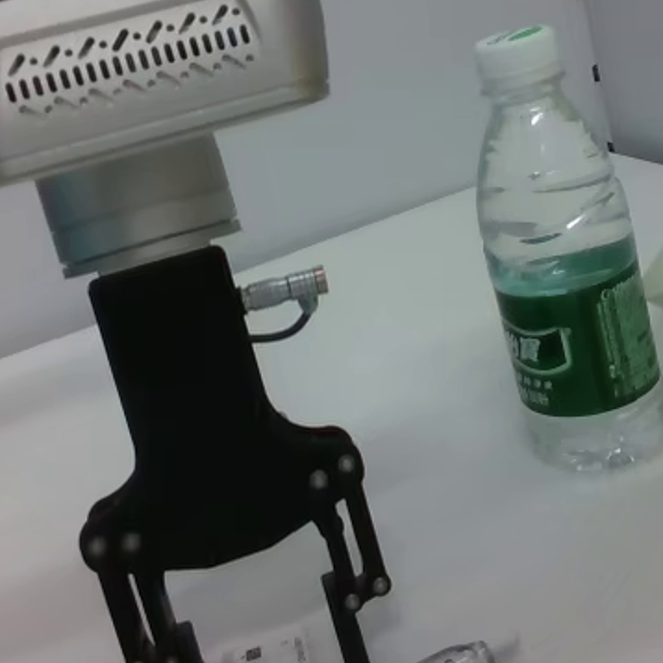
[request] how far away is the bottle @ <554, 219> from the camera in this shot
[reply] About 42.4 centimeters
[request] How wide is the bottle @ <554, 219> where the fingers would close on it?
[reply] About 5.7 centimeters
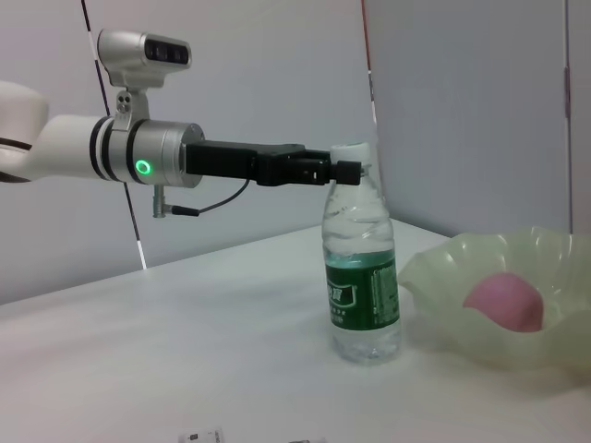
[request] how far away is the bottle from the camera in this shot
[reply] About 44.0 centimeters
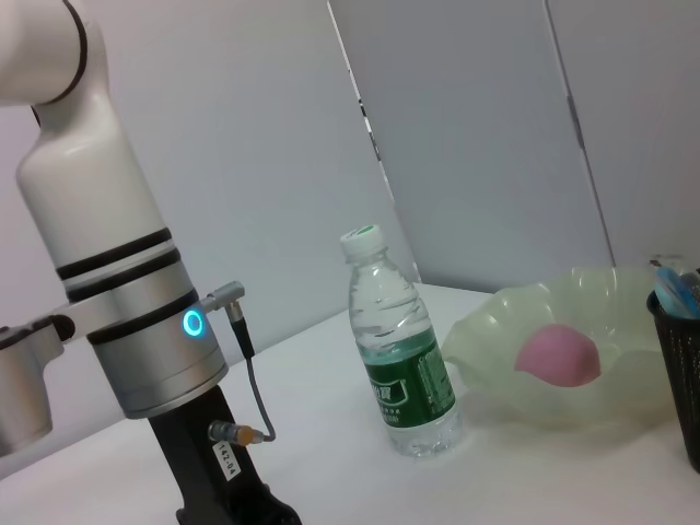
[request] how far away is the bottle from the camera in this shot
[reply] About 48.4 centimeters
